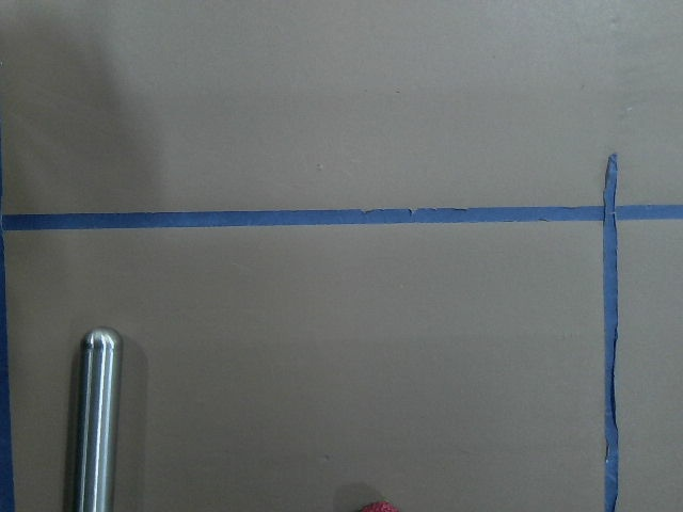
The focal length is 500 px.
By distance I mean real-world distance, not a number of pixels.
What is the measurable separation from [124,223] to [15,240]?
0.069 m

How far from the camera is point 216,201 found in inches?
12.61

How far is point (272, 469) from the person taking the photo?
0.325m

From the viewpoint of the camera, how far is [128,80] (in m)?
0.316

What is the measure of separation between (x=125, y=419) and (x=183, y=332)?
6.7 cm

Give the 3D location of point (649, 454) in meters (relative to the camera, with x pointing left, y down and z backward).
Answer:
(-0.211, 0.134, -0.338)

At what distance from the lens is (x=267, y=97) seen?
12.64 inches

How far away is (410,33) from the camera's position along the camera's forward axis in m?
0.325

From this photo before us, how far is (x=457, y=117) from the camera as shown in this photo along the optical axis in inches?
12.92

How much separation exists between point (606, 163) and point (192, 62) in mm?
281

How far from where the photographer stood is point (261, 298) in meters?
0.323

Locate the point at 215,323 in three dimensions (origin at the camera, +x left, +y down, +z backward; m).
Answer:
(0.082, 0.042, -0.321)

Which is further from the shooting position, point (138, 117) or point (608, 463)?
point (608, 463)

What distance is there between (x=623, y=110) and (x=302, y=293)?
0.249 meters

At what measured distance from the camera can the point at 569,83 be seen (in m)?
0.332

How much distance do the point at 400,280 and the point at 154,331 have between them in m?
0.163

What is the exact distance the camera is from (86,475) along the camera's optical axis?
0.300 m

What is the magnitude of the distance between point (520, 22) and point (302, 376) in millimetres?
275

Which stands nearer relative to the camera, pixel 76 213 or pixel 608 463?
pixel 76 213

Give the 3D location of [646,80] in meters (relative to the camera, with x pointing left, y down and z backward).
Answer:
(-0.206, -0.121, -0.335)
